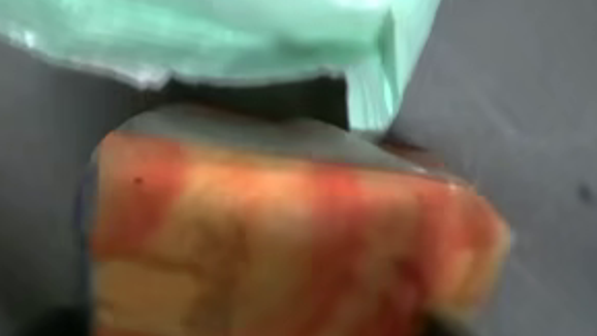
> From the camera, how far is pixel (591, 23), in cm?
Roughly 10.3 centimetres.
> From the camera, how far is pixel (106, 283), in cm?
Roughly 7.1 centimetres.
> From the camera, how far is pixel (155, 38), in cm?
Roughly 7.9 centimetres.
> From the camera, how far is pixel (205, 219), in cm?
Roughly 6.9 centimetres.
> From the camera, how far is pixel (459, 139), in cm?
Roughly 10.5 centimetres.
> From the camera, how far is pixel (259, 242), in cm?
Roughly 7.0 centimetres.
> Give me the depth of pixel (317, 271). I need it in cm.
Roughly 7.2 centimetres.
